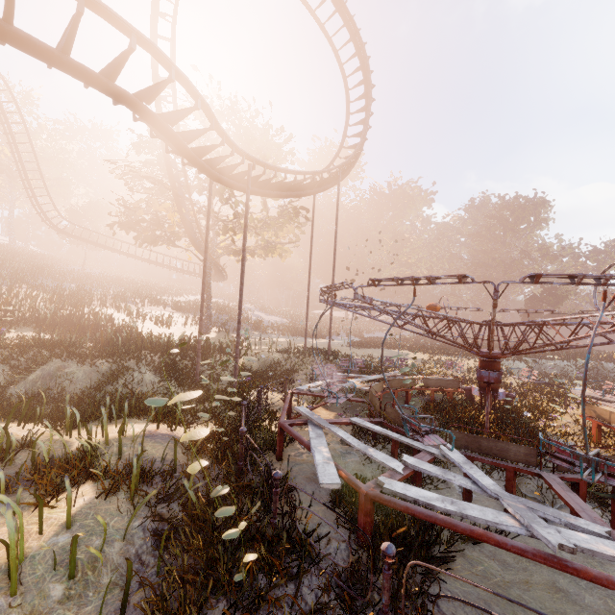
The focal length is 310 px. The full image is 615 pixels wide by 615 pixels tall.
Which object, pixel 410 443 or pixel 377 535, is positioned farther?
pixel 410 443

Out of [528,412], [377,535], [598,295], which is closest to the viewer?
[377,535]

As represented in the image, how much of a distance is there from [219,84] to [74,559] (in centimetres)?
3179

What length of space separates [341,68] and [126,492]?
2571 cm

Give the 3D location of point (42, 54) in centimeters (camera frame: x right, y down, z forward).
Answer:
(-558, -533, 648)

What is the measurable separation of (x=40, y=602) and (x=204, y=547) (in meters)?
1.88

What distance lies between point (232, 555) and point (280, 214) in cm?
2375

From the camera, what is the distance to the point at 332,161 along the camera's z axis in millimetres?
21203

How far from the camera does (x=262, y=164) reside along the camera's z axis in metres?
13.6

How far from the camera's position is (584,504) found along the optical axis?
461cm

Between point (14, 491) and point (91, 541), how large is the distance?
269 centimetres

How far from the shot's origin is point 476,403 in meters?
12.0

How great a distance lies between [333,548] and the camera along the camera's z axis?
178 inches

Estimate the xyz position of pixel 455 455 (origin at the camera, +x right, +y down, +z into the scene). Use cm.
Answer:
(276, 275, 572)

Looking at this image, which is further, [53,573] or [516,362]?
[516,362]

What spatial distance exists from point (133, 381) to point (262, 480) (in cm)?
915

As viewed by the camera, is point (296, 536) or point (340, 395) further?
point (340, 395)

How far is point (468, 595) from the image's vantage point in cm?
401

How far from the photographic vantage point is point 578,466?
14.9 ft

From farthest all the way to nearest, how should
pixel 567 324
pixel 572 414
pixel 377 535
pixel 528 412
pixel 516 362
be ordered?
pixel 516 362
pixel 572 414
pixel 528 412
pixel 567 324
pixel 377 535

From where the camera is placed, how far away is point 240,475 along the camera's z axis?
599 centimetres

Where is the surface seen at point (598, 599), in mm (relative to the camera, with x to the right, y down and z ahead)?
(4199, 4212, 4441)

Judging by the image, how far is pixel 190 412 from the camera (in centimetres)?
987
